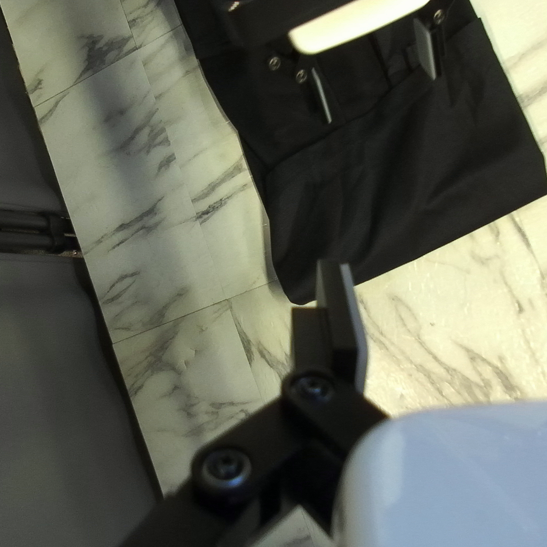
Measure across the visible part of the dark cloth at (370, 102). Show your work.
Real size ≈ 26.0 cm
Edges: (243, 150), (495, 57)
Size in the image = √((495 − 243)² + (150 − 57)²) = 269 px
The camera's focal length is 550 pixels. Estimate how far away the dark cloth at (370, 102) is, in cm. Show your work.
Depth = focal length × real size ÷ size in the image = 550 × 26.0 ÷ 269 = 53.2 cm
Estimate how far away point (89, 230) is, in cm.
65.8
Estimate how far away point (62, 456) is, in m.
0.54
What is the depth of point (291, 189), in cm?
55.8
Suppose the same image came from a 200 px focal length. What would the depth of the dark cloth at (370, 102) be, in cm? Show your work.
Depth = focal length × real size ÷ size in the image = 200 × 26.0 ÷ 269 = 19.3 cm
